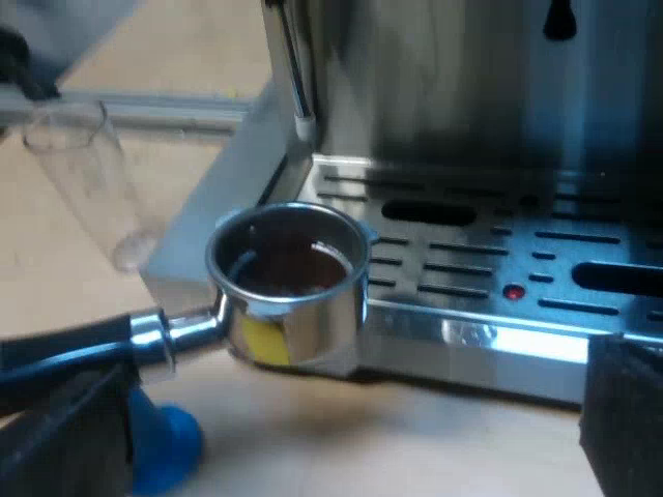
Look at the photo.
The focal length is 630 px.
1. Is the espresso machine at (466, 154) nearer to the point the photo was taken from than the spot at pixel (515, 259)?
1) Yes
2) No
2
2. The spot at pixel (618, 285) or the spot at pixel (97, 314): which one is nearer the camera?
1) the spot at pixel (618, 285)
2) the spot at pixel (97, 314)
1
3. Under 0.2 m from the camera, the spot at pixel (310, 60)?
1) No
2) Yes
1
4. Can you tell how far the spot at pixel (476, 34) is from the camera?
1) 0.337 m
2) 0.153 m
1
